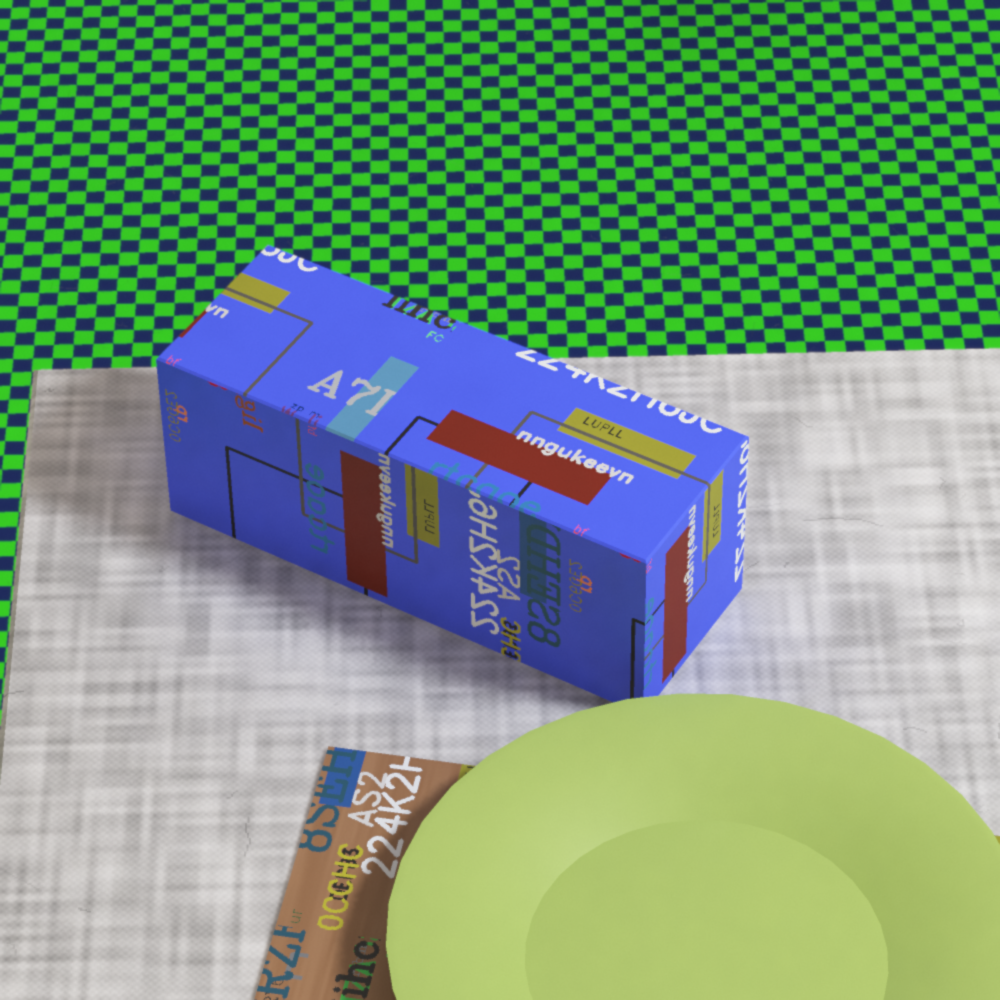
Is point (484, 913) located more distant from the camera compared to point (853, 169)?
no

From where this photo was taken, how far away is point (360, 221), in m? Leave out the unit.
2.89

what is distance of point (914, 260) to the camera
Measure in m. Leave out the unit.
2.86

Where along the depth axis is the box seen at (455, 475), counting from the camera, in m? Leave out the unit.
1.28

What distance separates point (528, 534) from the camera, in m? Leave out the unit.
1.27

In this picture, how far from the camera is point (66, 787), in m? Leave out the unit.
1.28

